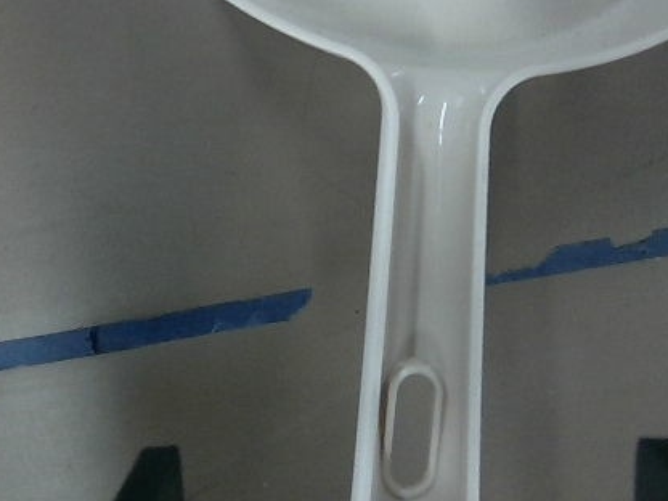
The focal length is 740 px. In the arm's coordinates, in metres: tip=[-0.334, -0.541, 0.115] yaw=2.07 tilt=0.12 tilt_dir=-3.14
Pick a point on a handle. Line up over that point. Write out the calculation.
Handle: at (395, 474)
Going straight down, the gripper lands at: (388, 421)
Offset right in the picture ~ 0.002 m
Offset up in the picture ~ -0.015 m
Picture right, in the arm's axes = (cos(yaw), sin(yaw)) = (cos(2.07), sin(2.07)) = (-0.479, 0.878)
Picture up, in the arm's axes = (-sin(yaw), cos(yaw)) = (-0.878, -0.479)
Move = offset right * picture right + offset up * picture up = 0.002 * (-0.479, 0.878) + (-0.015) * (-0.878, -0.479) = (0.012, 0.009) m
Target = tip + move = (-0.334, -0.541) + (0.012, 0.009) = (-0.322, -0.532) m
Length of the move = sqrt(0.012**2 + 0.009**2) = 0.015 m
Lined up to begin with (within 0.02 m)? 0.015 < 0.02, so yes
